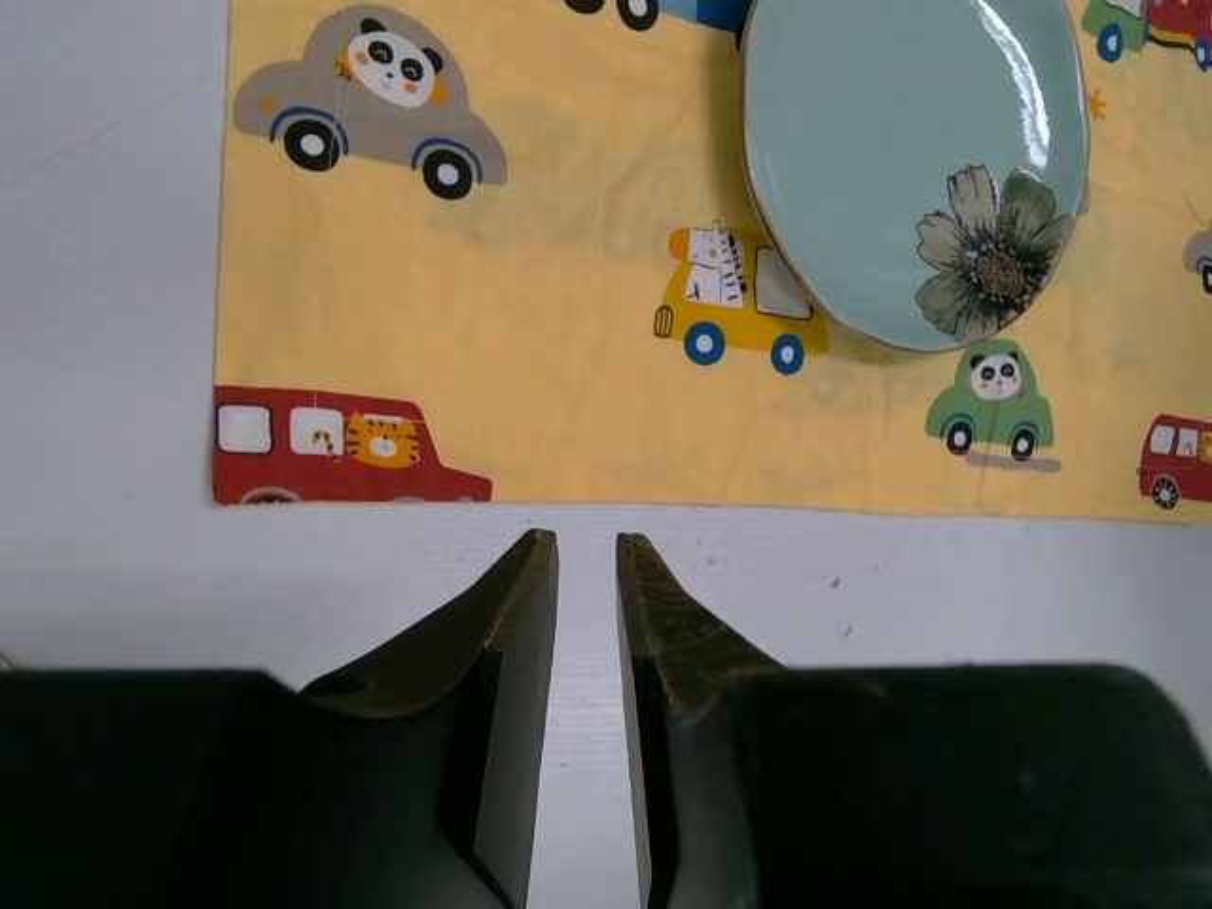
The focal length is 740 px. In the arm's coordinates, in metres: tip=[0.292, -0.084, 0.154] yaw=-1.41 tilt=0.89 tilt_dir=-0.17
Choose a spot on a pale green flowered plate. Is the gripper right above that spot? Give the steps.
Pale green flowered plate: at (919, 131)
Where the gripper would land: (459, 487)
Offset right in the picture ≈ 0.212 m
Offset up in the picture ≈ 0.155 m
Picture right, in the arm's axes = (cos(yaw), sin(yaw)) = (cos(-1.41), sin(-1.41)) = (0.160, -0.987)
Picture up, in the arm's axes = (-sin(yaw), cos(yaw)) = (0.987, 0.160)
Move = offset right · picture right + offset up · picture up = 0.212 · (0.160, -0.987) + 0.155 · (0.987, 0.160) = (0.187, -0.184) m
Target = tip + move = (0.292, -0.084) + (0.187, -0.184) = (0.479, -0.268) m
Distance to move = √(0.187² + (-0.184)²) = 0.262 m
Lined up (within 0.02 m)? 0.262 ≥ 0.02, so no
